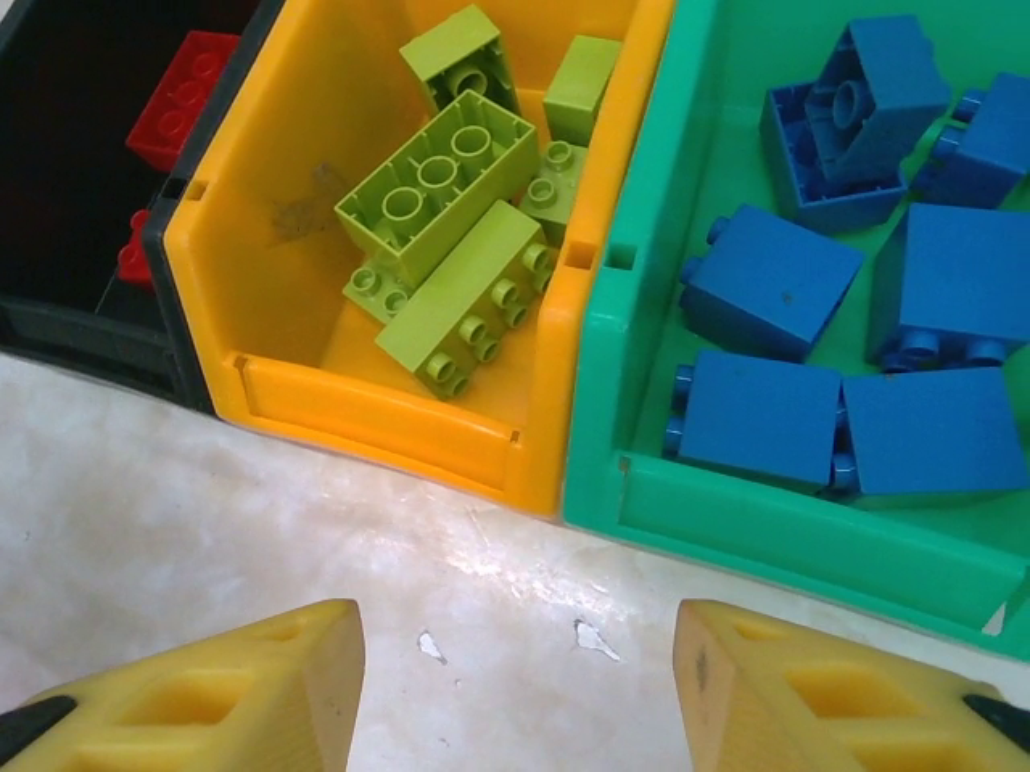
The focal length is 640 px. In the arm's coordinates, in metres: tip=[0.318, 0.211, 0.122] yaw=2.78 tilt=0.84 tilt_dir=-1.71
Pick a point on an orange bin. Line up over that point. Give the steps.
Orange bin: at (387, 427)
Spot straight below the gripper: (604, 631)
Error right in the picture ≈ -0.056 m
Error up in the picture ≈ 0.057 m
Picture right, in the arm's axes = (cos(yaw), sin(yaw)) = (cos(2.78), sin(2.78)) = (-0.935, 0.354)
Picture up, in the arm's axes = (-sin(yaw), cos(yaw)) = (-0.354, -0.935)
Move = error right × picture right + error up × picture up = -0.056 × (-0.935, 0.354) + 0.057 × (-0.354, -0.935) = (0.032, -0.073) m
Goal = tip + move = (0.318, 0.211) + (0.032, -0.073) = (0.350, 0.138) m
Length of the move = √(0.032² + (-0.073)²) = 0.080 m
Lined up already (within 0.02 m)? 0.080 ≥ 0.02, so no
